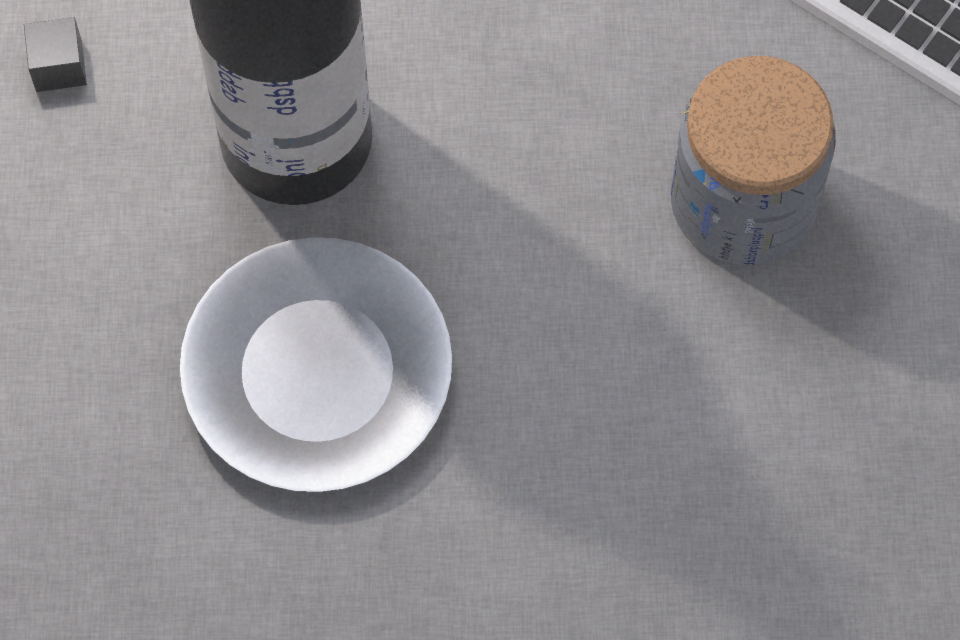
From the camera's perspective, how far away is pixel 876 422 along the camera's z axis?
59.39 inches

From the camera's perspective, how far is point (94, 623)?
4.814 ft

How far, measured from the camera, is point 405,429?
1.494 metres

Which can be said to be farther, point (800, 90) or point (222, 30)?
point (800, 90)

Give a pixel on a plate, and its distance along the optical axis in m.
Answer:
[316,364], 1.518 m

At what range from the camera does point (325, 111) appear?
146.1 centimetres

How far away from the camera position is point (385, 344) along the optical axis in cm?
152.2

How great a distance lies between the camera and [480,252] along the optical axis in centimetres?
154.7

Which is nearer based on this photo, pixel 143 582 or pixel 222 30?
pixel 222 30

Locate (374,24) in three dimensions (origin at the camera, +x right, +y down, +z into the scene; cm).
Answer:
(-6.2, -17.3, 160.0)

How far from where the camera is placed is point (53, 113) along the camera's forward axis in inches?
62.18

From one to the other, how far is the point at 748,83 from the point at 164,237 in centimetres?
34.3

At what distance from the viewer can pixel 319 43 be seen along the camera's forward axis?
1.390 meters

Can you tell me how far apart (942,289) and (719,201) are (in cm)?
15.5

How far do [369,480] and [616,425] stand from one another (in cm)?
14.0

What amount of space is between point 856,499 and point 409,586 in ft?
0.816

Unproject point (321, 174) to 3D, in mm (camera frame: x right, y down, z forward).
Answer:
(-89, -81, 1528)
